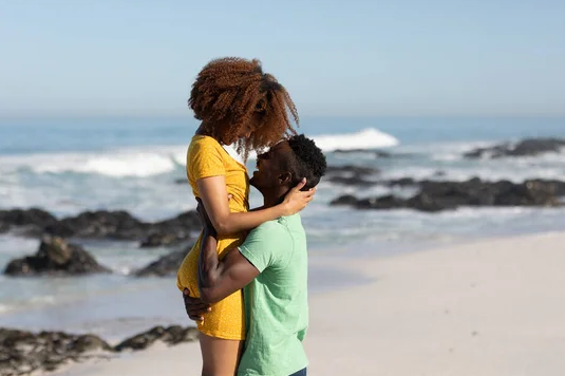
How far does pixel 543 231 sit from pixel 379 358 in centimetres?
839

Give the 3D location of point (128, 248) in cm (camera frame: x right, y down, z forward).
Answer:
(-248, 98, 1387)

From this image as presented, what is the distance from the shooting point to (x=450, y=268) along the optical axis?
1014 centimetres

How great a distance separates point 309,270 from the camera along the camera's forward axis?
1055 cm

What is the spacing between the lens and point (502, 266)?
10.0 m

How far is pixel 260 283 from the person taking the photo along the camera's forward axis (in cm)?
329

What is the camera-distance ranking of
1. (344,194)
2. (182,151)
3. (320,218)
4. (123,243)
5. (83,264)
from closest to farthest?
(83,264) < (123,243) < (320,218) < (344,194) < (182,151)

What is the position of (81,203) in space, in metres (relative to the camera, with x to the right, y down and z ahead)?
(-4.97, 0.38, 21.36)

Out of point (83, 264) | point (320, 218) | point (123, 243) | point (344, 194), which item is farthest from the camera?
point (344, 194)

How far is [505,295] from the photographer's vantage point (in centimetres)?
836

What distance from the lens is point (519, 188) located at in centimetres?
2004

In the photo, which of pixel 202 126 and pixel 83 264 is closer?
pixel 202 126

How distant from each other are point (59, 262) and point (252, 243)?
8.30 m

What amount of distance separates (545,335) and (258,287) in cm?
414

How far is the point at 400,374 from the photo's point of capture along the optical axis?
582 centimetres

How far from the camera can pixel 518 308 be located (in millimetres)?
7722

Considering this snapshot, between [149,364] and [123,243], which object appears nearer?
[149,364]

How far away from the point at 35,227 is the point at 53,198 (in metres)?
6.72

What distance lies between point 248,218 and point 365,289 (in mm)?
6117

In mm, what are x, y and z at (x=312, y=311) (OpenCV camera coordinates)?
(282, 1173, 8203)

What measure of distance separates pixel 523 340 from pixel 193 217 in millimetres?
10706

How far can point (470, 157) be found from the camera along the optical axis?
3947 centimetres

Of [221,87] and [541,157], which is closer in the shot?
[221,87]
